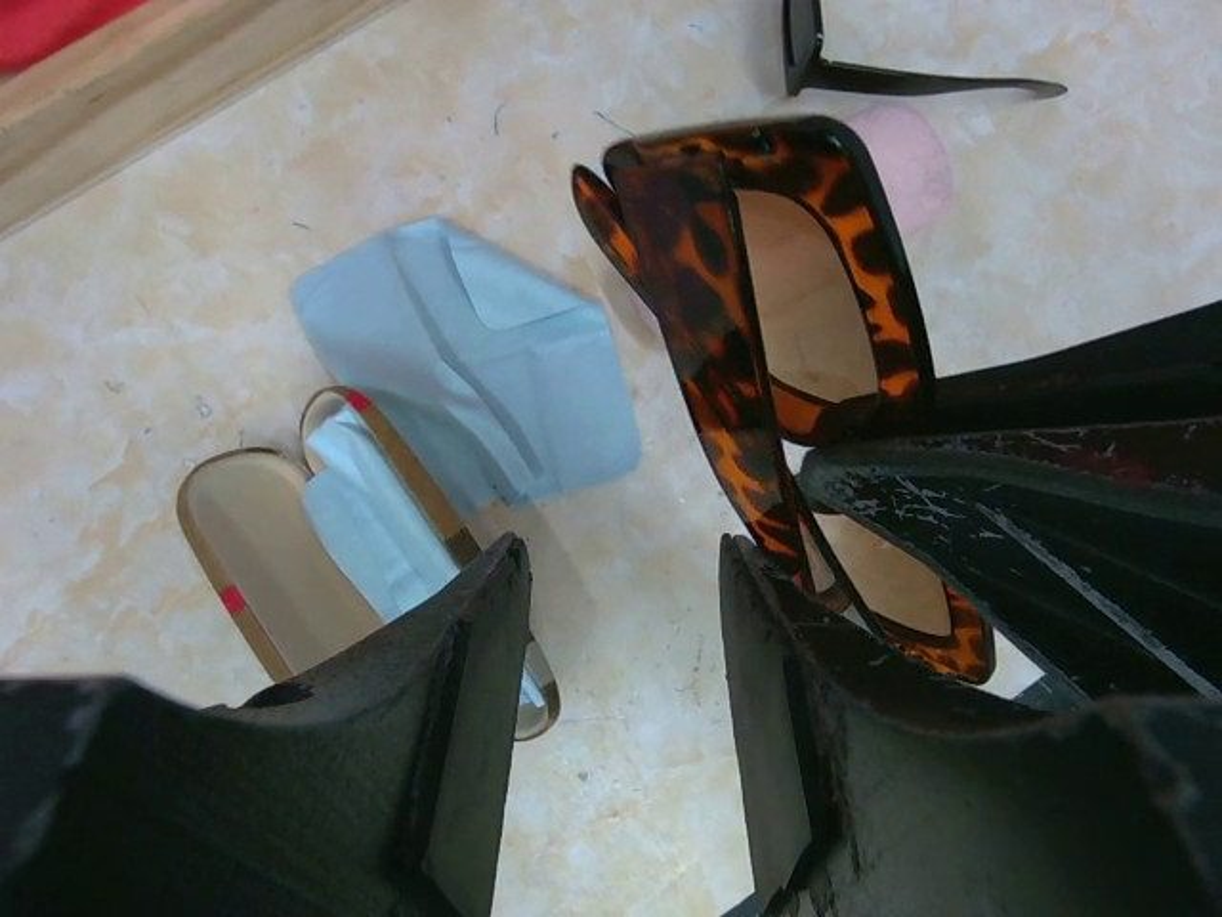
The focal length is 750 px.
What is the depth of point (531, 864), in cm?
32.0
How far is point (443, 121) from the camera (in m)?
0.344
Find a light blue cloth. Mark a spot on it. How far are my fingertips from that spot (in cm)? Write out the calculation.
Where the fingertips would meet: at (625, 555), depth ≈ 14.9 cm
Light blue cloth: at (489, 363), depth ≈ 33.6 cm
Ahead = object depth − fingertip depth = 33.6 − 14.9 = 18.7 cm
Right of the fingertips ≈ -6.0 cm
Down from the fingertips ≈ -6.2 cm
Total distance = √(ahead² + right² + down²) = √(18.7² + (-6.0)² + (-6.2)²) = 20.6 cm
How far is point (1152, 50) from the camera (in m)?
0.389
